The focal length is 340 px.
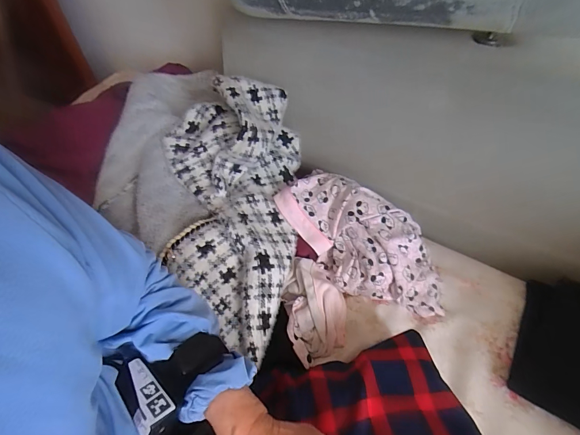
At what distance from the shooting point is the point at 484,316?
54.0cm

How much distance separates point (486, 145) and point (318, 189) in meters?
0.28

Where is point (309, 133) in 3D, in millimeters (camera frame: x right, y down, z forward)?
(39, -167, 678)

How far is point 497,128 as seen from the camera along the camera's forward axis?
530 mm

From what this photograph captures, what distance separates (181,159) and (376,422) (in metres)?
0.50

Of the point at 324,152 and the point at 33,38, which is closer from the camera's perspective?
the point at 324,152

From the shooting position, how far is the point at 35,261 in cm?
18.1

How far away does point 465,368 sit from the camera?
48.5 centimetres

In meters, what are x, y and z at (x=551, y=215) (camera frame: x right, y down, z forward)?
(0.427, -0.003, 0.553)

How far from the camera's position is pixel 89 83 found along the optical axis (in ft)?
3.90

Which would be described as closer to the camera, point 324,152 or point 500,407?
point 500,407

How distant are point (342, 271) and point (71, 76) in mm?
1194

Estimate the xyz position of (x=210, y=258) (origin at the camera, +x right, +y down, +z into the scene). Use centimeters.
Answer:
(-11.9, 6.2, 51.2)

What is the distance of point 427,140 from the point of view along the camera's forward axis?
0.58 m

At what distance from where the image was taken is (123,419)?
0.35 metres

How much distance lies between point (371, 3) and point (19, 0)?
117.2 cm

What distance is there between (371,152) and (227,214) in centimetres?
29.6

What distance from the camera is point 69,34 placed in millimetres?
1108

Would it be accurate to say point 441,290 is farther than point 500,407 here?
Yes

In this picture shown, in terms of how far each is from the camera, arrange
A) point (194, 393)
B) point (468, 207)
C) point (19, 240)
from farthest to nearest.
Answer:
point (468, 207) → point (194, 393) → point (19, 240)

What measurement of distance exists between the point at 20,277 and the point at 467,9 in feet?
1.57

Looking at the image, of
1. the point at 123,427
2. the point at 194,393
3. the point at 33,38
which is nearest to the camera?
the point at 194,393

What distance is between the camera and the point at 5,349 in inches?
6.69
